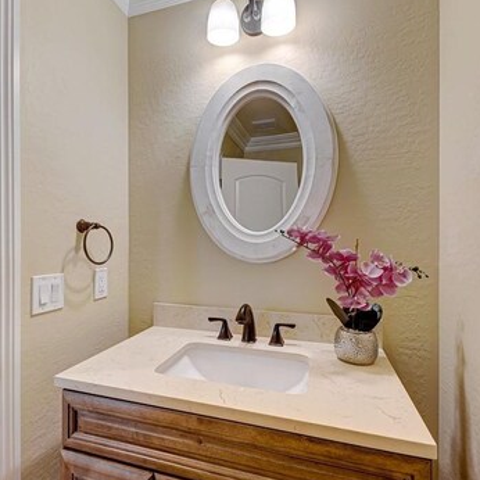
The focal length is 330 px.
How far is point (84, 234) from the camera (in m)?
1.262
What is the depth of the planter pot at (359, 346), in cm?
101.0
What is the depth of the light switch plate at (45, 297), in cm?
109.1
